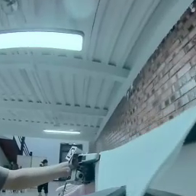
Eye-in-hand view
Which of the surface at (102,138) or the surface at (47,169) is the shorter distance from the camera? surface at (47,169)
Of the surface at (145,78) and the surface at (27,125), is the latter farther from the camera? Return a boolean. True
how far is it the surface at (27,125) to the surface at (181,98)
Give it in millimetres. Leave out the unit. 4850
Of the surface at (181,98) and the surface at (118,70), which sits deeper in the scene? surface at (118,70)
Give the depth of the surface at (164,92) relative to the camera. Give it in millimetres. Leave out the unit. 736
Roughly how far is the surface at (118,70) from the surface at (145,78) in the actual scene? Give it in millimetres. Leave out the unit. 788
